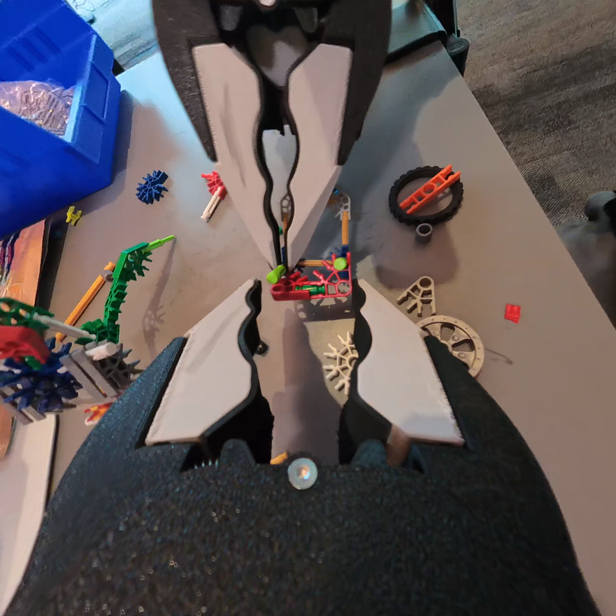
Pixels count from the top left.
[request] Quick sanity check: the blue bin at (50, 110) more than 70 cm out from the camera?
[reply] no
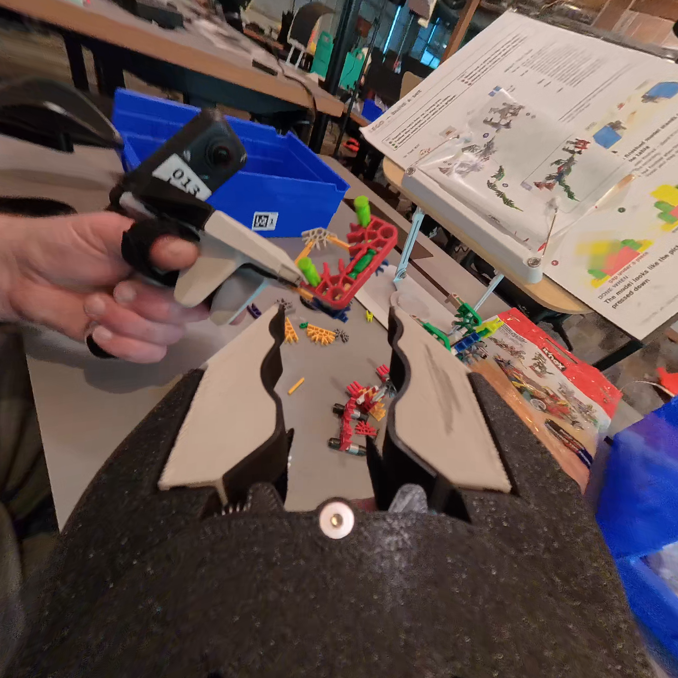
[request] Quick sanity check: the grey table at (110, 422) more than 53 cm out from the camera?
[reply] no
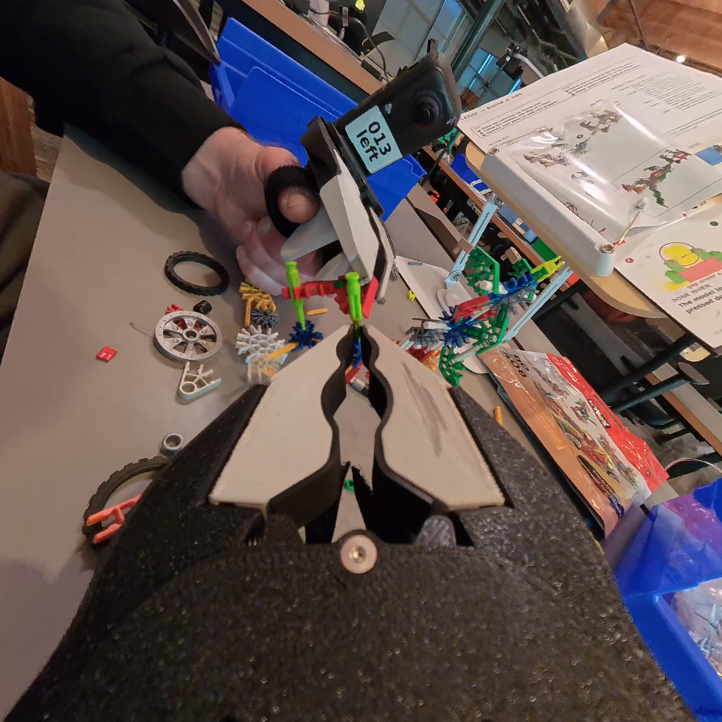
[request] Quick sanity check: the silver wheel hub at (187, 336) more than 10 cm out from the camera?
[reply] yes
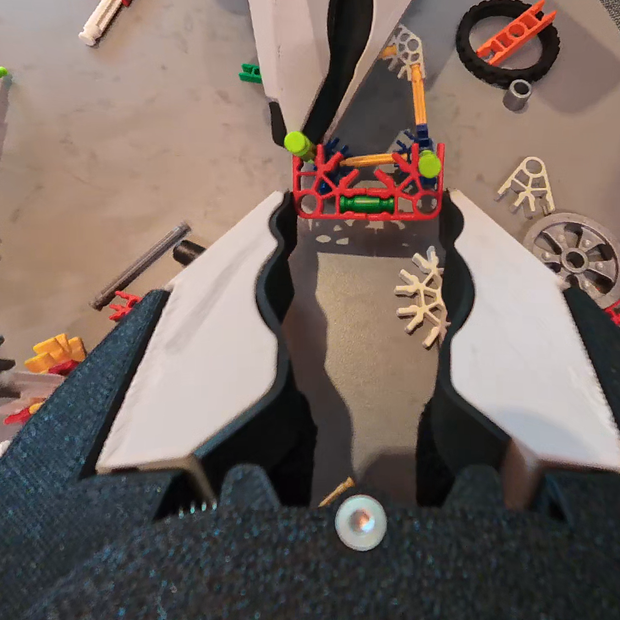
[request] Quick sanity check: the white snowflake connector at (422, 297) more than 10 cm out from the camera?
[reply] yes
